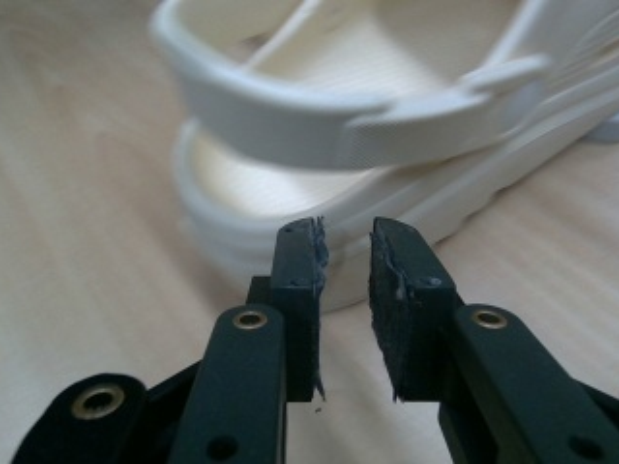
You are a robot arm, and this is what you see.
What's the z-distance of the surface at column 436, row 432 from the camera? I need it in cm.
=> ~12.8 cm.
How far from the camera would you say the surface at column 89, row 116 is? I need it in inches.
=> ~9.0 in.
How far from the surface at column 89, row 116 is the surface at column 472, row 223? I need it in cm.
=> ~20.3 cm.
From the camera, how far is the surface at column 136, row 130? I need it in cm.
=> ~21.7 cm.
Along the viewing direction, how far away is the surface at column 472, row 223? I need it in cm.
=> ~16.6 cm.
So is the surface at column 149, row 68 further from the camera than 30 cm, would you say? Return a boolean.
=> False
